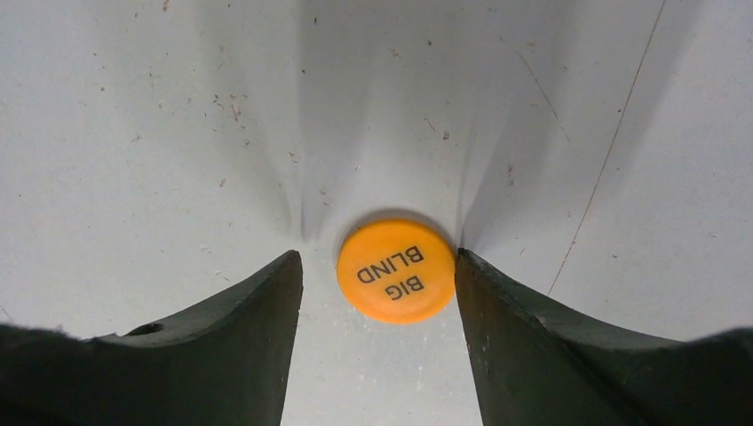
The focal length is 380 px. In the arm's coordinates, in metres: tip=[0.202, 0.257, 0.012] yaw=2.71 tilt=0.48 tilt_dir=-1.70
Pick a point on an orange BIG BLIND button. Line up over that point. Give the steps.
Orange BIG BLIND button: pixel (396, 262)
Where the gripper would land: (378, 258)
Offset right in the picture ≈ 0.008 m
Offset up in the picture ≈ -0.002 m
Picture right, in the arm's axes = (cos(yaw), sin(yaw)) = (cos(2.71), sin(2.71)) = (-0.908, 0.418)
Picture up, in the arm's axes = (-sin(yaw), cos(yaw)) = (-0.418, -0.908)
Move = offset right × picture right + offset up × picture up = 0.008 × (-0.908, 0.418) + (-0.002) × (-0.418, -0.908) = (-0.006, 0.005) m
New position = tip + move = (0.202, 0.257) + (-0.006, 0.005) = (0.196, 0.262) m
Length of the move = √((-0.006)² + 0.005²) = 0.008 m
Lined up before moving (within 0.02 m)? 0.008 < 0.02, so yes
